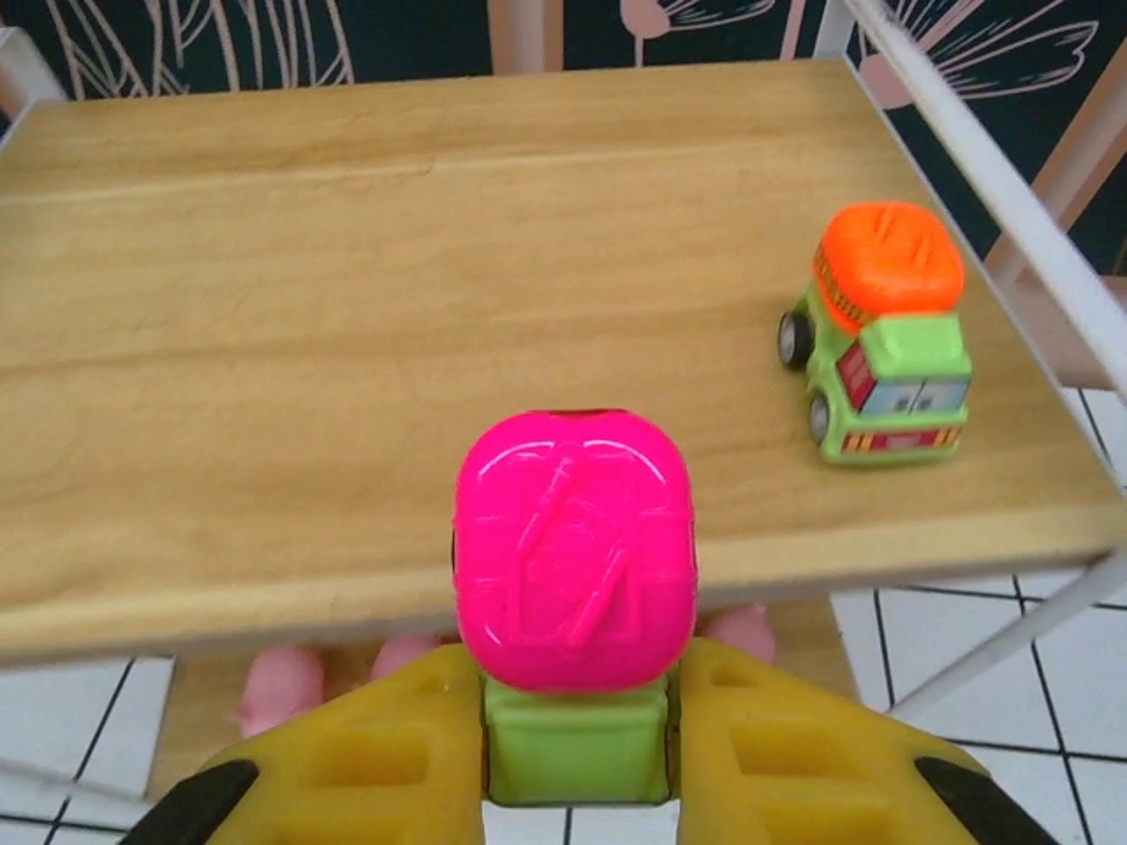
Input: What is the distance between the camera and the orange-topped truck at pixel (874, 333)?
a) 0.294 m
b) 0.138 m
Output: b) 0.138 m
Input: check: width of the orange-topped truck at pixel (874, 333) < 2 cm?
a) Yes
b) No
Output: b) No
